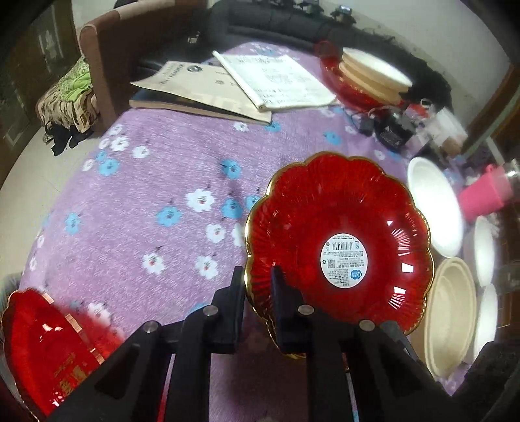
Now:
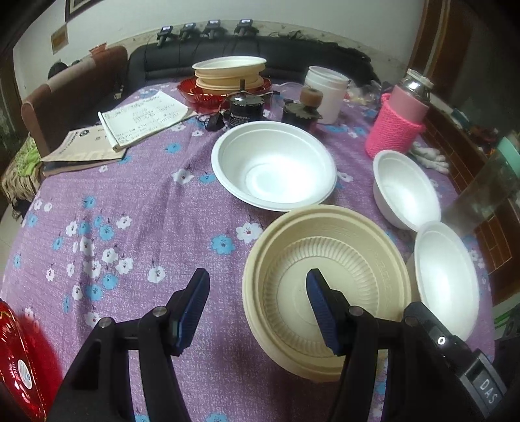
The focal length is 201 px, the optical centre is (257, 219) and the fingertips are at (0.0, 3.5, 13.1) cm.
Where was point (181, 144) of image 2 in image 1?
[340, 137]
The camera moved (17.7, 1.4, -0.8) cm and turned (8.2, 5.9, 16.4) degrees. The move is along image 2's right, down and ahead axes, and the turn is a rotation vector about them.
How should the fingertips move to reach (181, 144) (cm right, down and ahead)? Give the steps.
In image 1: (340, 137)
Lens distortion: too large to triangulate
Depth by eye ≈ 28.3 cm
Right of the camera ≈ -11.8 cm
Down from the camera ≈ -11.8 cm
From the fingertips = (right, down, depth) - fingertips = (-11.8, -11.8, 28.3) - (0.0, 3.5, 13.1) = (-11.8, -15.3, 15.2) cm
Is that point where the fingertips would close? no
